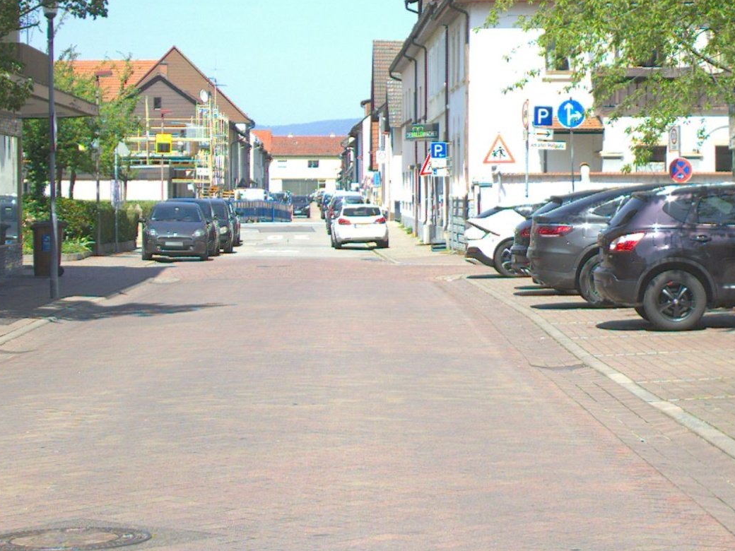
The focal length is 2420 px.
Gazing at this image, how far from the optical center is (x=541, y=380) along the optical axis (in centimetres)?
2123

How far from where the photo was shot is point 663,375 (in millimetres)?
21371

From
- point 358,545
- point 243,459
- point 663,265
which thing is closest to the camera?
point 358,545

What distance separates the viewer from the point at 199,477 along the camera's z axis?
13.4 m

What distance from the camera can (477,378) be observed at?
2095 centimetres

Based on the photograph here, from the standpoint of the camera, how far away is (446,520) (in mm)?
11566

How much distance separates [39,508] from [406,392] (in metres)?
7.16

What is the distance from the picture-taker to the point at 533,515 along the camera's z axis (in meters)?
11.6

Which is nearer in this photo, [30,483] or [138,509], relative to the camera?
[138,509]

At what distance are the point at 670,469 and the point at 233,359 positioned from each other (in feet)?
31.8

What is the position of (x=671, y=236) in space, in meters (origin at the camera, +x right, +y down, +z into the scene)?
(3.34, -0.42, 26.59)

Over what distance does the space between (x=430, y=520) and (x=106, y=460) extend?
10.9ft

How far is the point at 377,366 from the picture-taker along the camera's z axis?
73.0 feet

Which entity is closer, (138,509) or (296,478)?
(138,509)

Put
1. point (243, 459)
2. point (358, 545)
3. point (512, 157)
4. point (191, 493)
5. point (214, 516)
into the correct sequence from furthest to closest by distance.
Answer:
point (512, 157)
point (243, 459)
point (191, 493)
point (214, 516)
point (358, 545)

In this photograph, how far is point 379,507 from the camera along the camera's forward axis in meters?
12.1

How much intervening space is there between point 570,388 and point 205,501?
8120 millimetres

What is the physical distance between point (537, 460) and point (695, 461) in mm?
968

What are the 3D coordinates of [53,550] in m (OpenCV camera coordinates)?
(-1.41, 1.23, 10.93)

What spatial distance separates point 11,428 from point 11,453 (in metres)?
1.46

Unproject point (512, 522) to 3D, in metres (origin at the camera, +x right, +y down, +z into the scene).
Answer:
(0.69, 1.17, 11.51)

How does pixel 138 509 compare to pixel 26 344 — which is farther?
pixel 26 344

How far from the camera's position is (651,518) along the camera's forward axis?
11494 mm
